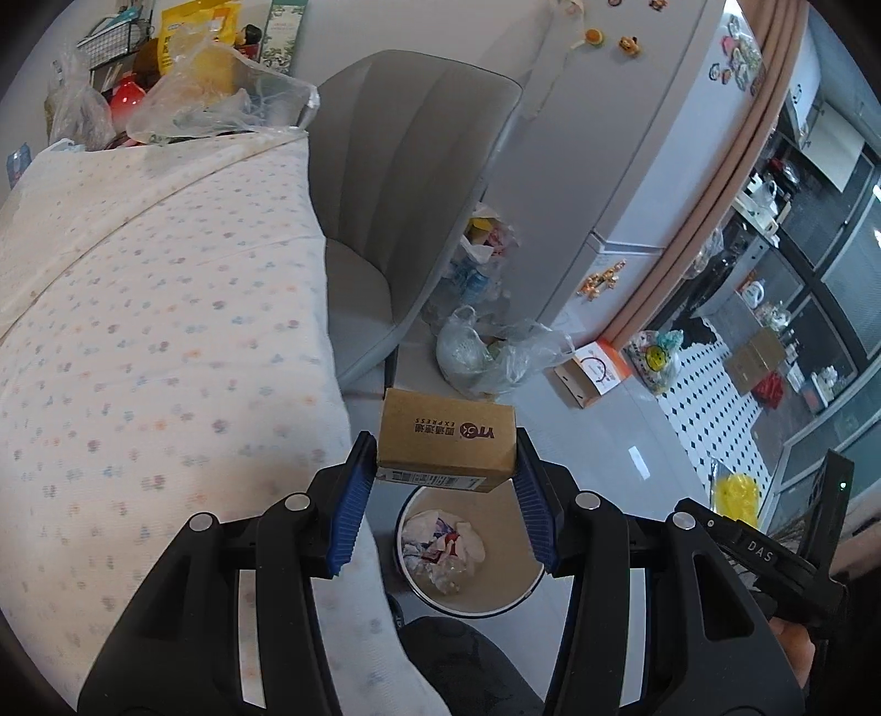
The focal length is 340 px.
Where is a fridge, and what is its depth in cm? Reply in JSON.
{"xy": [594, 182], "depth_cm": 75.2}
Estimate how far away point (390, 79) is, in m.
0.51
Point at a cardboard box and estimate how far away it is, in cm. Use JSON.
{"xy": [435, 441], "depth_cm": 10.6}
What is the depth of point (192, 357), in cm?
16.0
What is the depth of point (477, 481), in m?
0.11
